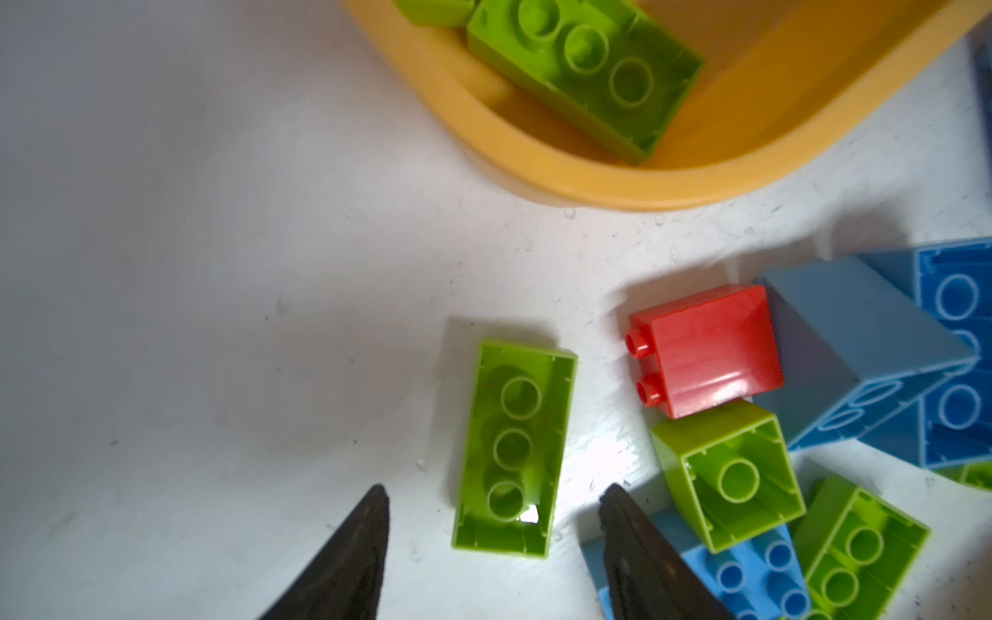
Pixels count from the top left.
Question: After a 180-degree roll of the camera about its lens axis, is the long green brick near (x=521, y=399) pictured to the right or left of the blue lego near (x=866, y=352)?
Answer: right

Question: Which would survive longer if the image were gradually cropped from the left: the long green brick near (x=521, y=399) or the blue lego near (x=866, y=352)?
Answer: the blue lego

